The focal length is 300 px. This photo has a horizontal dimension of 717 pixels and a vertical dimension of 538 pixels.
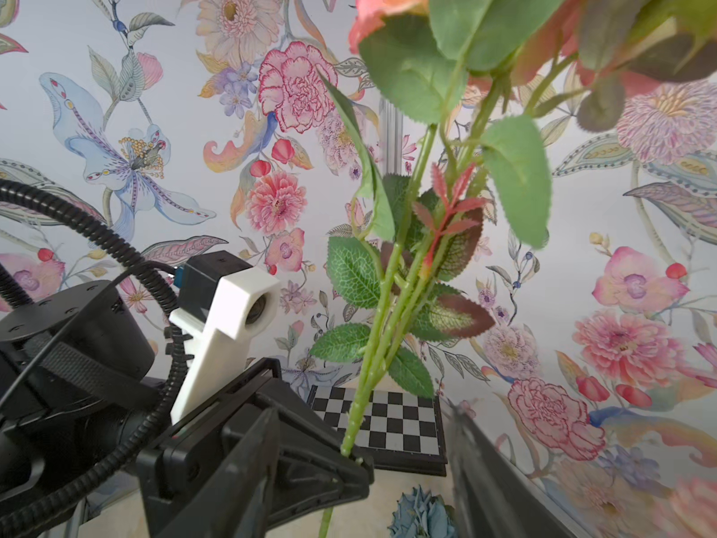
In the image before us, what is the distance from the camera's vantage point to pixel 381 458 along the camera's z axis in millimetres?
616

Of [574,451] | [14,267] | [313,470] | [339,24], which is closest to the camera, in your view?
[313,470]

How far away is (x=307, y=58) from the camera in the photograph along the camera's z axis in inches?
22.47

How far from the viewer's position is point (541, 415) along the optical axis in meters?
0.563

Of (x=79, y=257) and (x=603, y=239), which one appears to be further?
(x=79, y=257)

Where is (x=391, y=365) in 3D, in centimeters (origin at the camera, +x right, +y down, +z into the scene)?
(1.7, 4.6, 15.7)

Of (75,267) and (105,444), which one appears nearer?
(105,444)

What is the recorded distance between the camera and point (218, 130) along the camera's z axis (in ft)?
1.737

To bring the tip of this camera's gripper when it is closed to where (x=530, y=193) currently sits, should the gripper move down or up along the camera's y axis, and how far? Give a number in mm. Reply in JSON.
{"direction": "up", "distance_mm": 67}

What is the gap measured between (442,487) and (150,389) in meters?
0.597

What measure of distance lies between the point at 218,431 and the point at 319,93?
606 mm

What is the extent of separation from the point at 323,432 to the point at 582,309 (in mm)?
468

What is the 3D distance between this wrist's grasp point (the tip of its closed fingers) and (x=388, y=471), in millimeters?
636

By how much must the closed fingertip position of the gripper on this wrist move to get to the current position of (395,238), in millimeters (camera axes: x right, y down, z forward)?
(13, -60, 29)

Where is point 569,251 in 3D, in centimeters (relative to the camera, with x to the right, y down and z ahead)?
(32.5, -2.5, 45.6)

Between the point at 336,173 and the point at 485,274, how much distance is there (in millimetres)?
380

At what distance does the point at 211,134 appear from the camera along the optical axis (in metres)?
0.525

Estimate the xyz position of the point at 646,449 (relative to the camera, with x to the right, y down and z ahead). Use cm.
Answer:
(41.4, 24.0, 43.4)

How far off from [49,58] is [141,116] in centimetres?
10.7

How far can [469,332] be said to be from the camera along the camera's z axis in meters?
0.135

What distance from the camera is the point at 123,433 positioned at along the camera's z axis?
7.08 inches

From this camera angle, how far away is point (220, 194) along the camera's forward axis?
56.7 centimetres

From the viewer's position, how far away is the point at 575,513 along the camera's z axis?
1.810 feet

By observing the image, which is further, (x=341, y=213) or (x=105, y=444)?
(x=341, y=213)

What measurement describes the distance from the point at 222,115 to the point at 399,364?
1.776ft

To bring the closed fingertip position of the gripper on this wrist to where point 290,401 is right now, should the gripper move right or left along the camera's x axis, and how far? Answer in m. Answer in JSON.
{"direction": "left", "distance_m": 0.044}

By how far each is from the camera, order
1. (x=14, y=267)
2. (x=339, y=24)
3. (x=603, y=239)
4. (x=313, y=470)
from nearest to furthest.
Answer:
(x=313, y=470), (x=603, y=239), (x=14, y=267), (x=339, y=24)
